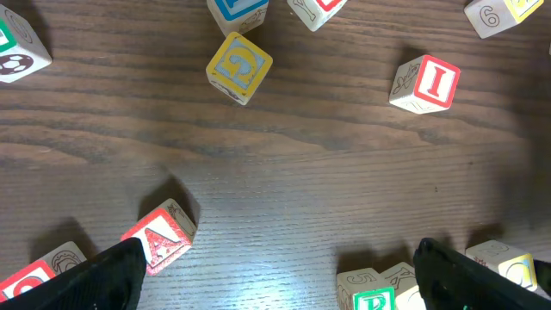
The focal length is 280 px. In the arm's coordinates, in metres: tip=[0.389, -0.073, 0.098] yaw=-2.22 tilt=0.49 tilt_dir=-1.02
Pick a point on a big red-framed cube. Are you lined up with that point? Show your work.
Big red-framed cube: pixel (37, 272)
Where the gripper would land: (247, 202)
Offset right in the image ≈ -0.116 m
Offset up in the image ≈ -0.032 m
Image right, in the arm's axes = (cos(yaw), sin(yaw)) = (cos(-2.22), sin(-2.22)) = (-0.605, -0.797)
Image up, in the arm's axes = (-sin(yaw), cos(yaw)) = (0.797, -0.605)
Move = offset right * image right + offset up * image up = -0.116 * (-0.605, -0.797) + (-0.032) * (0.797, -0.605) = (0.045, 0.112) m
Goal = tip + move = (0.389, -0.073) + (0.045, 0.112) = (0.434, 0.039) m
Length of the move = sqrt(0.045^2 + 0.112^2) = 0.121 m
Lined up (within 0.02 m)? 0.121 >= 0.02, so no
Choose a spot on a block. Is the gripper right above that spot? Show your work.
Block: pixel (239, 65)
Where the gripper would land: (247, 202)
Offset right in the image ≈ -0.009 m
Offset up in the image ≈ 0.088 m
Image right, in the arm's axes = (cos(yaw), sin(yaw)) = (cos(-2.22), sin(-2.22)) = (-0.605, -0.797)
Image up, in the arm's axes = (-sin(yaw), cos(yaw)) = (0.797, -0.605)
Move = offset right * image right + offset up * image up = -0.009 * (-0.605, -0.797) + 0.088 * (0.797, -0.605) = (0.076, -0.046) m
Goal = tip + move = (0.389, -0.073) + (0.076, -0.046) = (0.465, -0.119) m
Length of the move = sqrt(0.076^2 + (-0.046)^2) = 0.089 m
Lined up (within 0.02 m)? 0.089 >= 0.02, so no
